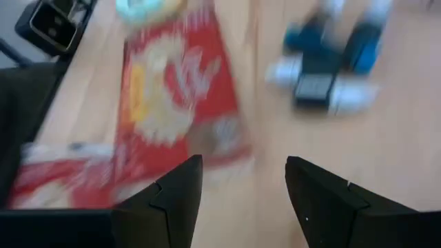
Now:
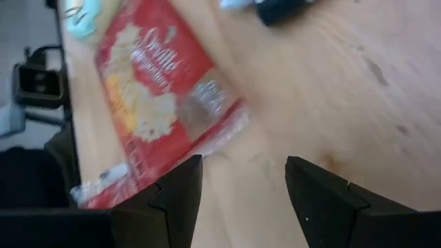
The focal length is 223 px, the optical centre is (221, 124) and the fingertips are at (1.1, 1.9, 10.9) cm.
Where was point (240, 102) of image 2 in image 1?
[249, 150]
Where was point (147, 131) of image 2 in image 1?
[150, 131]
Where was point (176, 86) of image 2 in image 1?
[199, 109]
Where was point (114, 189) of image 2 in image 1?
[81, 165]
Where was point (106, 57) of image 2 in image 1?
[141, 47]
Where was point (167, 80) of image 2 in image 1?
[192, 99]
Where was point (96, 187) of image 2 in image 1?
[56, 152]
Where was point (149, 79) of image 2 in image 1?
[175, 89]
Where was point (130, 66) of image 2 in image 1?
[162, 68]
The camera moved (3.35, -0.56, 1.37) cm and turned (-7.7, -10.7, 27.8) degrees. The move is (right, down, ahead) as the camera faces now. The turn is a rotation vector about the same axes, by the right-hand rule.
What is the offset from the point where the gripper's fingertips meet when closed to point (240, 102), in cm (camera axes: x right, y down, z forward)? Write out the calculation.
Same point in image 1: (249, 150)
Lens distortion: small
With the camera's turn undone = (249, 150) rotated by (7.7, 10.7, -27.8) degrees = (293, 95)
Disparity in x = 293 - 240 = 53 px
Pixels from centre = 293 - 221 = 72 px
Depth = (focal length × move right - pixels from centre × move ahead) / disparity = (223 × 3.35 - 72 × 1.37) / 53 = (747.05 - 98.64) / 53 = 648.41 / 53 = 12.2 cm
Right of the camera = (x - centre x) × depth / focal length = (240 - 221) × 12.2 / 223 = 1.0 cm
Down from the camera = (y - centre y) × depth / focal length = (102 - 124) × 12.2 / 223 = -1.2 cm
Offset = (right, down, depth) - fingertips = (1.0, -1.2, 12.2) - (1.1, 1.9, 10.9) = (-0.1, -3.1, 1.3) cm
Between the fingers? no
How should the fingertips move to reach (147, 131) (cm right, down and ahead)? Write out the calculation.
Same point in image 1: (150, 131)
Lens distortion: small
With the camera's turn undone = (150, 131) rotated by (7.7, 10.7, -27.8) degrees = (196, 124)
Disparity in x = 196 - 147 = 49 px
Pixels from centre = 196 - 221 = -25 px
Depth = (focal length × move right - pixels from centre × move ahead) / disparity = (223 × 3.35 - (-25) × 1.37) / 49 = (747.05 - (-34.25)) / 49 = 781.3 / 49 = 15.9 cm
Right of the camera = (x - centre x) × depth / focal length = (147 - 221) × 15.9 / 223 = -5.3 cm
Down from the camera = (y - centre y) × depth / focal length = (131 - 124) × 15.9 / 223 = 0.5 cm
Offset = (right, down, depth) - fingertips = (-5.3, 0.5, 15.9) - (1.1, 1.9, 10.9) = (-6.4, -1.4, 5.0) cm
Between the fingers? no
